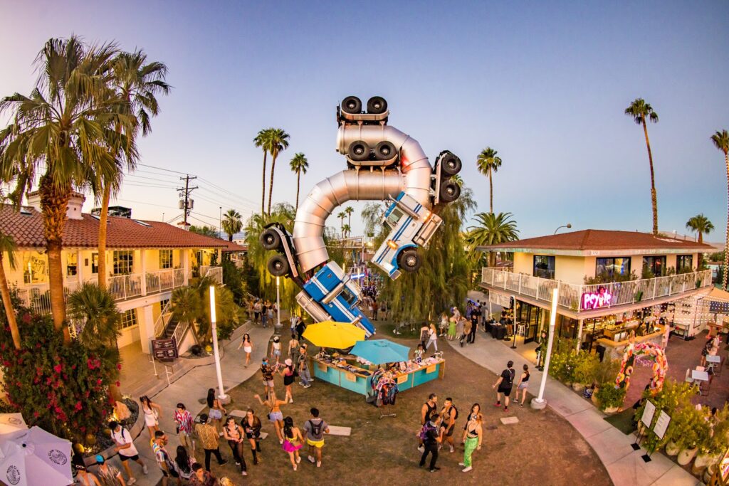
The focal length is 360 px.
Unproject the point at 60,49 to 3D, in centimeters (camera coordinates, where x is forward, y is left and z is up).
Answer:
(898, 751, 478)

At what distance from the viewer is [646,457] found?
30.1ft

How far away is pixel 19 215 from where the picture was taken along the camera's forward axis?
538 inches

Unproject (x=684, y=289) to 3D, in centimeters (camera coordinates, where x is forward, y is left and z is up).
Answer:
(1895, -1668, -241)

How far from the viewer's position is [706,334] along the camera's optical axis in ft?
71.2

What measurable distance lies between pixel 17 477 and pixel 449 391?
38.2ft

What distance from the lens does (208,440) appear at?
816 cm

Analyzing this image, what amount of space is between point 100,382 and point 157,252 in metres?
12.3

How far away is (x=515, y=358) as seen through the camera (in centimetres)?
1675

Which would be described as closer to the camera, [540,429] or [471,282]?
[540,429]

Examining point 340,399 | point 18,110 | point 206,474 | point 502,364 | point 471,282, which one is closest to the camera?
point 206,474

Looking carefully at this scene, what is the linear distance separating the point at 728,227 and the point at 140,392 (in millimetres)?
44499

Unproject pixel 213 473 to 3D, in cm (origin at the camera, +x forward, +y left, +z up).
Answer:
(853, 353, -541)

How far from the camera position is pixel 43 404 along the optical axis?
27.9 ft

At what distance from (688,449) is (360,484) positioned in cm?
792

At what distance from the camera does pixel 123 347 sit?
1769 cm

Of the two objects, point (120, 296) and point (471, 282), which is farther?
point (471, 282)

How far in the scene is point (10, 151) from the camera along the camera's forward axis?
8109mm

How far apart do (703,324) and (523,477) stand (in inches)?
873

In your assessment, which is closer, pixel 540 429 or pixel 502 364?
pixel 540 429

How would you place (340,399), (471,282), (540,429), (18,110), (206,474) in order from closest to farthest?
(206,474) < (18,110) < (540,429) < (340,399) < (471,282)

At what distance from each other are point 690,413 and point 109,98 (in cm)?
1655

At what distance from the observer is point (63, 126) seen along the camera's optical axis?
8.62 metres
